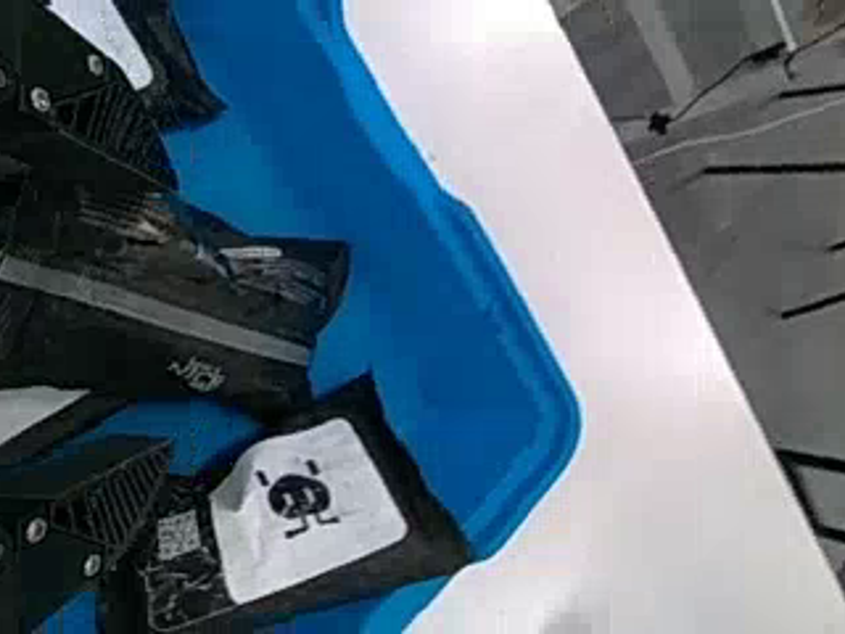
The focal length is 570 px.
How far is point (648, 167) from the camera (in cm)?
152.4
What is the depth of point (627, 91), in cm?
150.2
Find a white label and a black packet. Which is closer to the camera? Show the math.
White label: pixel (304, 511), depth ≈ 20.5 cm
Black packet: pixel (146, 305), depth ≈ 18.3 cm
Compare the depths: 18.3 < 20.5
Closer to the camera: black packet
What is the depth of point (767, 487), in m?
0.437
